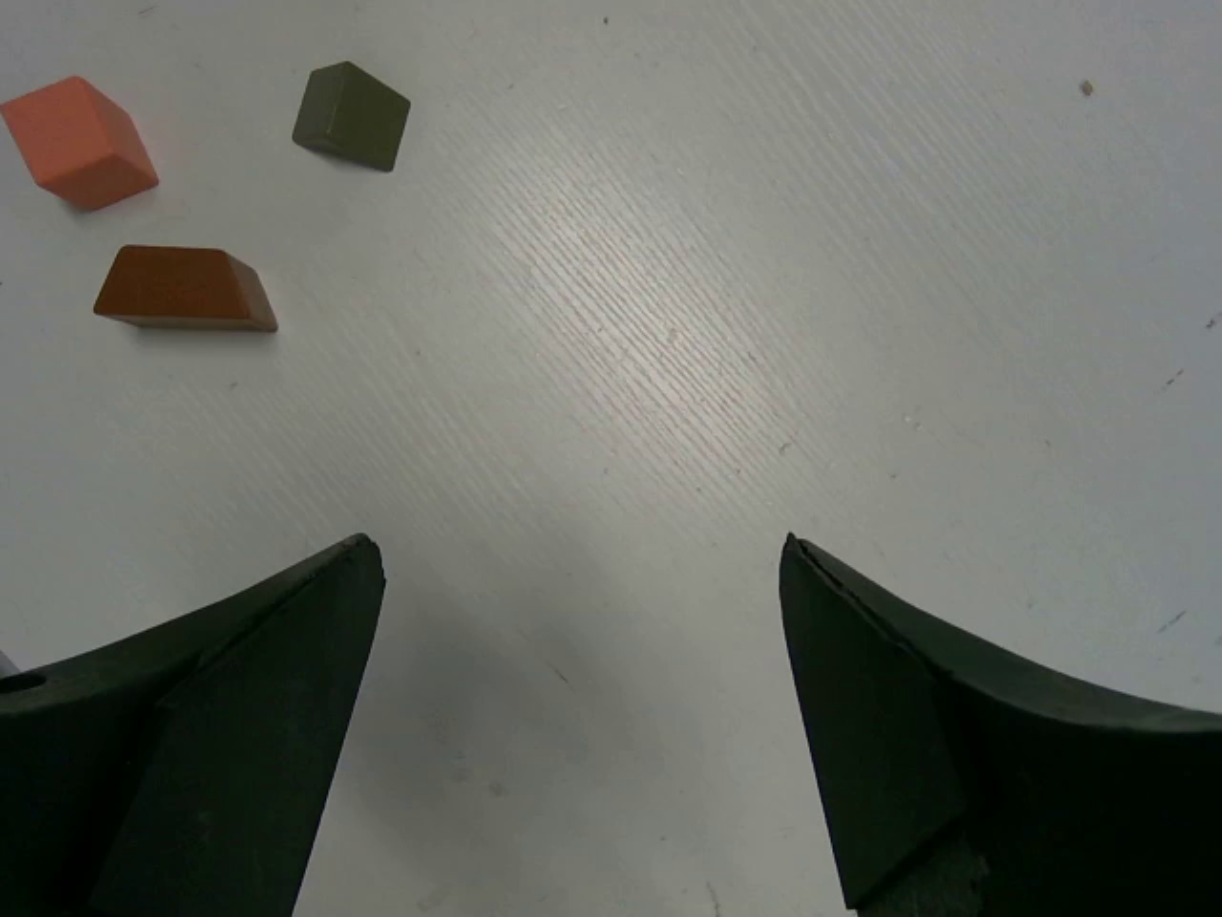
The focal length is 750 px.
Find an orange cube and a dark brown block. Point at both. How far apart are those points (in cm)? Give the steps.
Orange cube: pixel (79, 142), depth ≈ 25.4 cm
Dark brown block: pixel (159, 287), depth ≈ 25.7 cm
Difference across the image ≈ 5.6 cm
Depth difference = 25.7 - 25.4 = 0.3 cm
Straight-line distance = √(difference across the image² + depth difference²) = √(5.6² + 0.3²) = 5.6 cm
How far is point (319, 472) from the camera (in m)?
0.293
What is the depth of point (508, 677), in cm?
30.1
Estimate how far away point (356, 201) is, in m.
0.290
